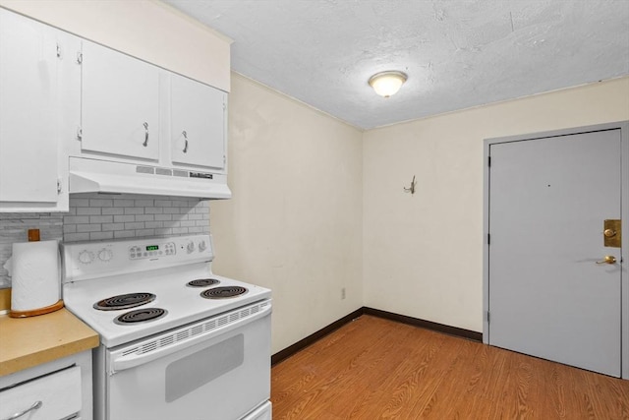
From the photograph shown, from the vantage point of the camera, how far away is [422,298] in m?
3.38

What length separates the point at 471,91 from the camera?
2.62m

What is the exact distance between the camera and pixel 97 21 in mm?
1328

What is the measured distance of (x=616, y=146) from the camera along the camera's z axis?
240 cm

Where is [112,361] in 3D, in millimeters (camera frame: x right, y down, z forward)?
(-705, 528, 1041)

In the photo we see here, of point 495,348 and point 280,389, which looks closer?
point 280,389

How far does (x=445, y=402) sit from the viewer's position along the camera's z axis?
6.84 ft

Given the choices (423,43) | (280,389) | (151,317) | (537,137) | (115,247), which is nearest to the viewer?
(151,317)

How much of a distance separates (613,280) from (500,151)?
1375 mm

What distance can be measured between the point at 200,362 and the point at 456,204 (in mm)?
2806

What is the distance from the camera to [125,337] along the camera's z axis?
1.07m

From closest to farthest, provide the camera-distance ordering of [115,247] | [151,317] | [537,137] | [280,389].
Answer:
[151,317]
[115,247]
[280,389]
[537,137]

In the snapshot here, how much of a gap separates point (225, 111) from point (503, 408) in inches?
105

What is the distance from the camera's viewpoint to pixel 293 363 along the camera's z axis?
259 cm

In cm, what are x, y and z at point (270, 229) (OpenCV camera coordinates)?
(-37, 17, 255)

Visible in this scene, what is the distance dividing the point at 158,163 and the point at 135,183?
19cm

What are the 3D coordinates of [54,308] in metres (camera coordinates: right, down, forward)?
(-1.14, 0.43, 1.31)

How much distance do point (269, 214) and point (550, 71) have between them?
7.97ft

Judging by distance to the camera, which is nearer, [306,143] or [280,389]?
[280,389]

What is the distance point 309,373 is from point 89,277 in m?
1.75

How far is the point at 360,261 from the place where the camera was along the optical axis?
380cm

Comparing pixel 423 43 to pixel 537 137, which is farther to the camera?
pixel 537 137

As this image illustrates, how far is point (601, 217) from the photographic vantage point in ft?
8.05
